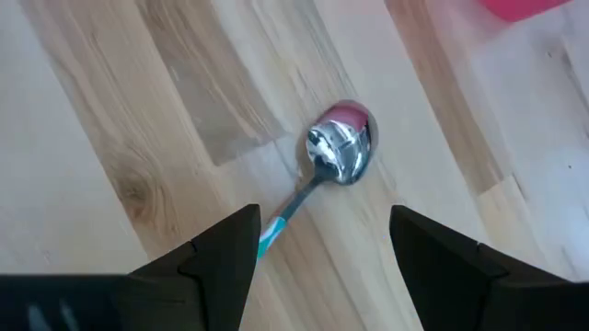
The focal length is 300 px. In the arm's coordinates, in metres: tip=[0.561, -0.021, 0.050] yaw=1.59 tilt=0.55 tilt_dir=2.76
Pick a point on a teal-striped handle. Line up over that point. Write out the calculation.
Teal-striped handle: at (277, 226)
Going straight down, the gripper lands at: (300, 215)
Gap right in the picture ≈ -0.012 m
Gap up in the picture ≈ -0.005 m
Picture right, in the arm's axes = (cos(yaw), sin(yaw)) = (cos(1.59), sin(1.59)) = (-0.019, 1.000)
Picture up, in the arm's axes = (-sin(yaw), cos(yaw)) = (-1.000, -0.019)
Move = gap right × picture right + gap up × picture up = -0.012 × (-0.019, 1.000) + (-0.005) × (-1.000, -0.019) = (0.005, -0.012) m
Goal = tip + move = (0.561, -0.021) + (0.005, -0.012) = (0.566, -0.033) m
Length of the move = √(0.005² + (-0.012)²) = 0.013 m
Lined up to begin with (within 0.02 m)? 0.013 < 0.02, so yes
